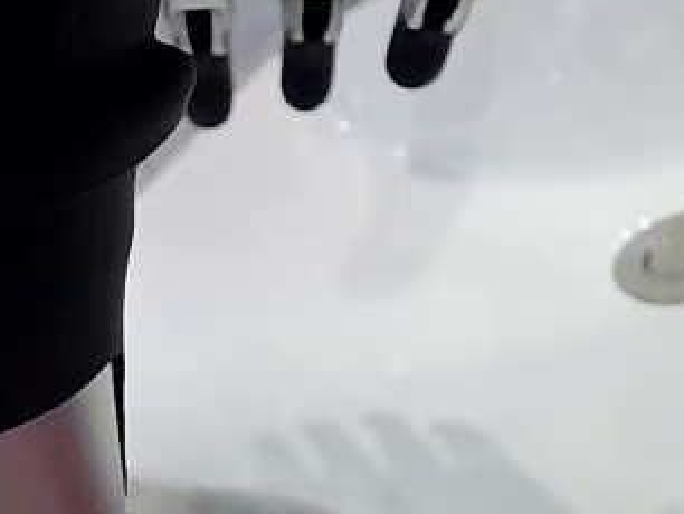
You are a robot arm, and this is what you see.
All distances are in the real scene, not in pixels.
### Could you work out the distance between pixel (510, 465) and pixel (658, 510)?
2.0 inches.

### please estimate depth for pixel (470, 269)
15.0 inches.

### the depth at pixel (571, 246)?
14.2 inches.

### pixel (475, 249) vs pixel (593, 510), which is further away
Pixel (475, 249).

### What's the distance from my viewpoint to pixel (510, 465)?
9.5 inches.

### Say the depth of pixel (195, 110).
5.6 inches.

